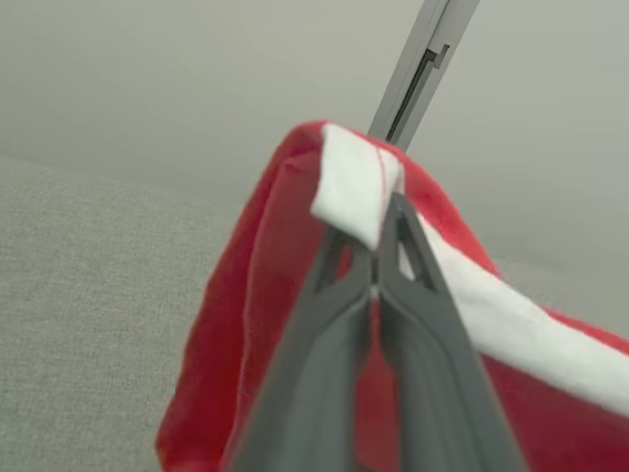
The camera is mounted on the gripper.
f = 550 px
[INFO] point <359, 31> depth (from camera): 66.1 centimeters.
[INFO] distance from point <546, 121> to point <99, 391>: 68.5 centimeters.
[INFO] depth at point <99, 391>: 28.8 centimeters.
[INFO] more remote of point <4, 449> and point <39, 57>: Point <39, 57>.
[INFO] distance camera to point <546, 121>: 75.2 centimeters.
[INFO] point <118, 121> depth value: 70.8 centimeters.
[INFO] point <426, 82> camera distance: 71.5 centimeters.
